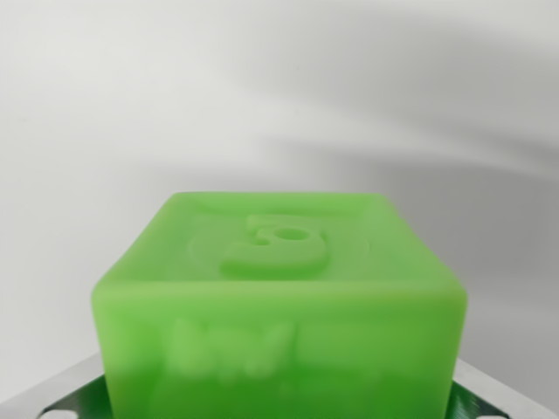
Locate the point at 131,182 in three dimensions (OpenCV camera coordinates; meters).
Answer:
(-0.077, -0.014, 0.222)

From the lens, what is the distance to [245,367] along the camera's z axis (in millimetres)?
76

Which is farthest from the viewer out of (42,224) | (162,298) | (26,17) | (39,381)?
(39,381)

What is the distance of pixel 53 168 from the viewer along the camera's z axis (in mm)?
219

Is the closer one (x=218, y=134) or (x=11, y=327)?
(x=218, y=134)

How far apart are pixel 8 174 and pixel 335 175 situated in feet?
0.532

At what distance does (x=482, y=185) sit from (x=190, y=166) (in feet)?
0.479

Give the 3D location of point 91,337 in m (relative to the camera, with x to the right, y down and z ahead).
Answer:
(-0.108, 0.070, 0.247)

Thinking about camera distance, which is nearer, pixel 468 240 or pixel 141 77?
pixel 141 77

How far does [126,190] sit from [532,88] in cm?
20.2

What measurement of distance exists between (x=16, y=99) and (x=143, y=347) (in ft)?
0.611

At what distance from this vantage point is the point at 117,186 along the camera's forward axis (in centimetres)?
22.2

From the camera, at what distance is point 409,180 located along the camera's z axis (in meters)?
0.222

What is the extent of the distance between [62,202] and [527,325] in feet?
0.839

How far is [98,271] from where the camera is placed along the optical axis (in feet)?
0.773

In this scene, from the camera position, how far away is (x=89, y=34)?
0.202 metres

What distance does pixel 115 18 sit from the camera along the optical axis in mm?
200

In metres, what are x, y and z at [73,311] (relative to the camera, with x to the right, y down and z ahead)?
(-0.115, 0.055, 0.242)

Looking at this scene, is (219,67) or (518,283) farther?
(518,283)

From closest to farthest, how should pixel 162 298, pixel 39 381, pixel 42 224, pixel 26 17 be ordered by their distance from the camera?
pixel 162 298
pixel 26 17
pixel 42 224
pixel 39 381

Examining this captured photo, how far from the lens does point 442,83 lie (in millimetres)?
208

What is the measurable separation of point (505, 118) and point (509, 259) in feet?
0.243

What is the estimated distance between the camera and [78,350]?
0.817 ft
